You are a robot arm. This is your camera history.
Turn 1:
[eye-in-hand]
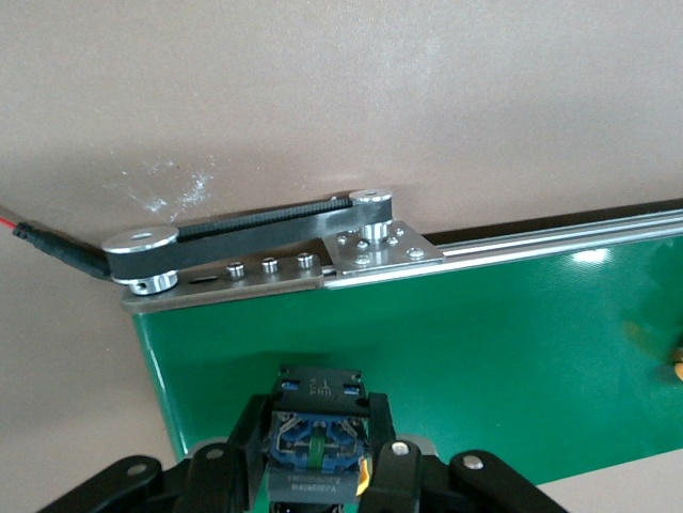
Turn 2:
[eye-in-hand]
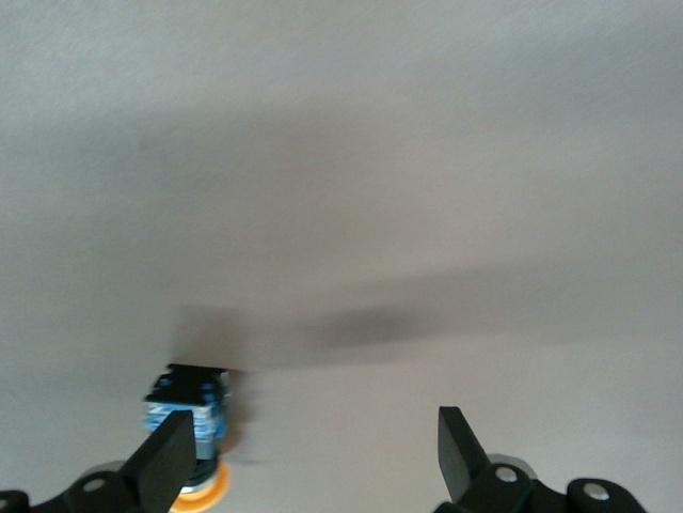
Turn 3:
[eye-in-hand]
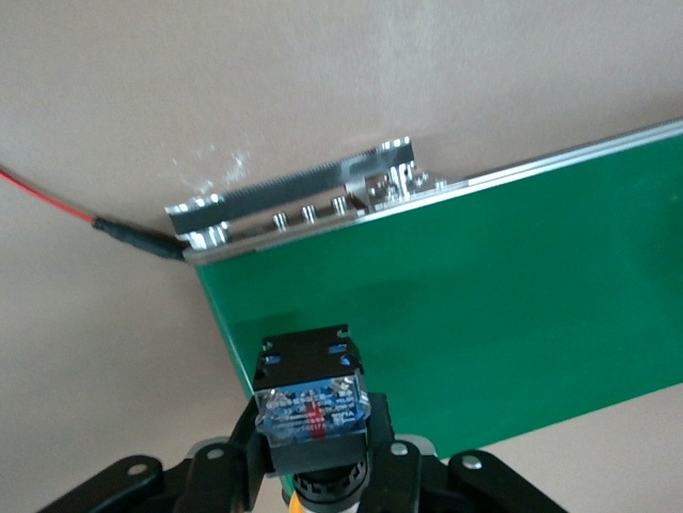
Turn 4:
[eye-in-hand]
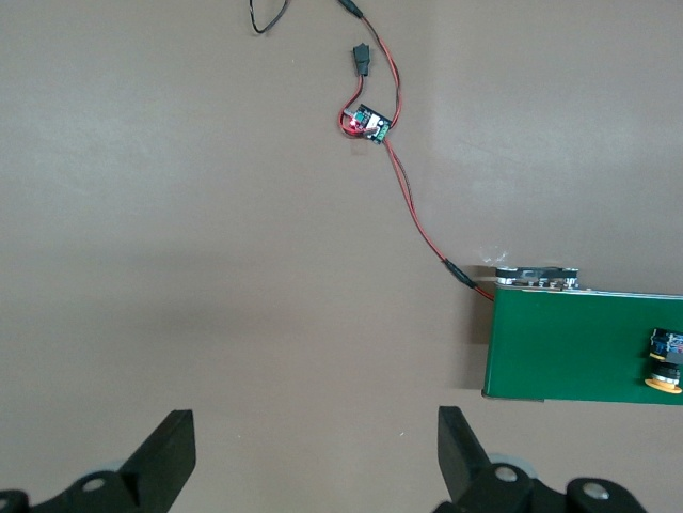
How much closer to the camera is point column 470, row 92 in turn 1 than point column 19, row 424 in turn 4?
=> 40 cm
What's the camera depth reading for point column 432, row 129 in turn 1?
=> 23 cm
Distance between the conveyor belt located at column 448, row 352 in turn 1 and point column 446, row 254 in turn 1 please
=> 5 cm
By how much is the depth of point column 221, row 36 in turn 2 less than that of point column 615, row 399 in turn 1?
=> 7 cm
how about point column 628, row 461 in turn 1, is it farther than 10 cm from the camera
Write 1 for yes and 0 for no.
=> 1
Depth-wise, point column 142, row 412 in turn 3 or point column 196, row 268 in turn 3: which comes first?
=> point column 196, row 268 in turn 3
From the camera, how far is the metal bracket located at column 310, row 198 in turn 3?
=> 20 cm
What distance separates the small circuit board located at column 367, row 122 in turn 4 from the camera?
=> 56 cm
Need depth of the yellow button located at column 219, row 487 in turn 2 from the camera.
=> 24 cm
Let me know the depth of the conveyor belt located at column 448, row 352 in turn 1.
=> 20 cm
